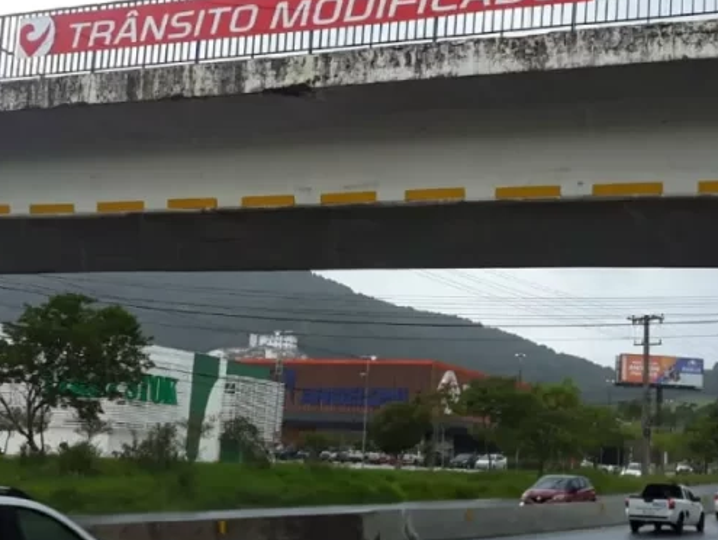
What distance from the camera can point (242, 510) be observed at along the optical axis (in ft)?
110

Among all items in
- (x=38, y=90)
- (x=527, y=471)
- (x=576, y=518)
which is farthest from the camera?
(x=527, y=471)

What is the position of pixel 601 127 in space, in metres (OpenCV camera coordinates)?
(2.76, -1.63, 12.03)

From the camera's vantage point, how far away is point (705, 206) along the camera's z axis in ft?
39.2

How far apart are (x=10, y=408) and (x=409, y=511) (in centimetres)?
3081

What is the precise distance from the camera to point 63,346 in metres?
47.8

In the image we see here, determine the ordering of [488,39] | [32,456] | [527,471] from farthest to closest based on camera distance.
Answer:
1. [527,471]
2. [32,456]
3. [488,39]

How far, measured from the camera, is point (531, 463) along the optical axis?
226ft

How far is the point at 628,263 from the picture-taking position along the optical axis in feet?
48.0

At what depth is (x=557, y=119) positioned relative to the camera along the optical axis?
12.2 m

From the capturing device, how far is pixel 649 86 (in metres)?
11.7

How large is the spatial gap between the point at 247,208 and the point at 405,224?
2045 mm

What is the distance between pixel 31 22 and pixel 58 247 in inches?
133

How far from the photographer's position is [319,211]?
1343cm

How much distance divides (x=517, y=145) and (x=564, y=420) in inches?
2037

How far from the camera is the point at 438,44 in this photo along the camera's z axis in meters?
12.1

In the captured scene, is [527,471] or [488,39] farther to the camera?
[527,471]

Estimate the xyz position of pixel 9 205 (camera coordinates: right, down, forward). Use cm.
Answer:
(-490, -90, 1493)

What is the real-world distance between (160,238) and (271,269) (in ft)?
6.16

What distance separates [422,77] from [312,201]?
2150 millimetres

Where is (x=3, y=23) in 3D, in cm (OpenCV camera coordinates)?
(-531, -367, 1599)

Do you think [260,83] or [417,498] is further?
[417,498]

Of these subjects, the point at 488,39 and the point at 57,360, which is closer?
the point at 488,39
